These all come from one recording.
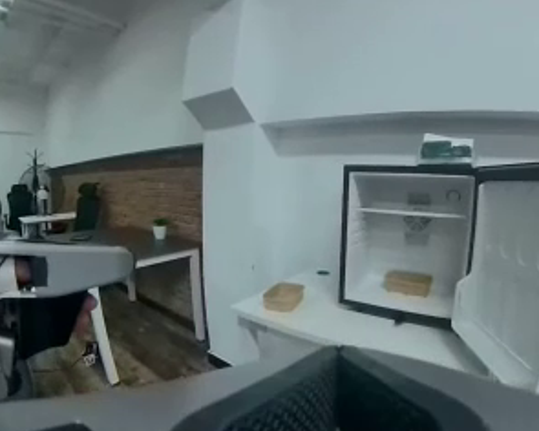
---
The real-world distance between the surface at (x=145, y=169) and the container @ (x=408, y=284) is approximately 2.38 m.
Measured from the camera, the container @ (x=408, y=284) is 0.84 m away.
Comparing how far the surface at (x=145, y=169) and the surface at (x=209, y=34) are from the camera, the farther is the surface at (x=145, y=169).
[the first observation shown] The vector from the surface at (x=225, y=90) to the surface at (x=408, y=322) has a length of 1.25 m.
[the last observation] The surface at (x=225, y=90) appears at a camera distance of 1.28 m.
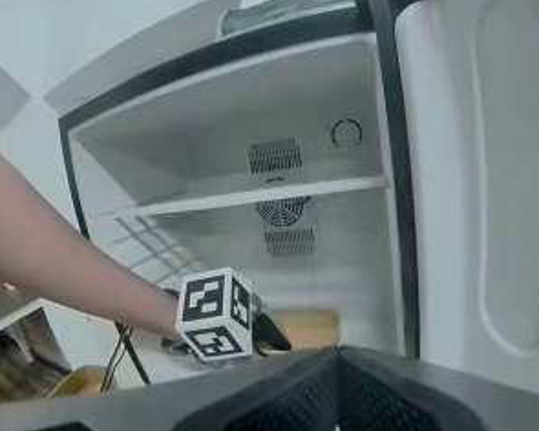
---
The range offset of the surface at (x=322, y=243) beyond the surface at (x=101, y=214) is 0.09 m.
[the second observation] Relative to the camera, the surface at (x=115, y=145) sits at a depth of 0.38 m.
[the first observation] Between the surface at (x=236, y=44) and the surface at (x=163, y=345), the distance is 2.06 m.
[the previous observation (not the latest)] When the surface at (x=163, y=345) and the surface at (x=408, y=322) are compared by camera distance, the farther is the surface at (x=163, y=345).
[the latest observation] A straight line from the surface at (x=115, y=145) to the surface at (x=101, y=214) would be 0.10 m long.
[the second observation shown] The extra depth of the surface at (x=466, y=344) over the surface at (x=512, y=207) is 0.04 m.
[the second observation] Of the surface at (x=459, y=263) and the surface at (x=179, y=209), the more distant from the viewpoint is the surface at (x=179, y=209).
